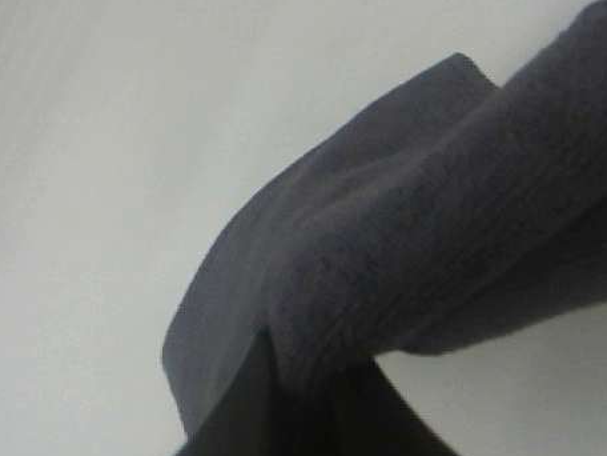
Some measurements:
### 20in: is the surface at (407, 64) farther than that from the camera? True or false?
false

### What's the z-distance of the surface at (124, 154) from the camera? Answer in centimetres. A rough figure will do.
around 37cm

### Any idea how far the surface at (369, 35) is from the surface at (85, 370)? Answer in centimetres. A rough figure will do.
around 23cm

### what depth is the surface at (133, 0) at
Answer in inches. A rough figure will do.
around 15in

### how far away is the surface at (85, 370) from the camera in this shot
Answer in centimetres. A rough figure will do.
around 37cm

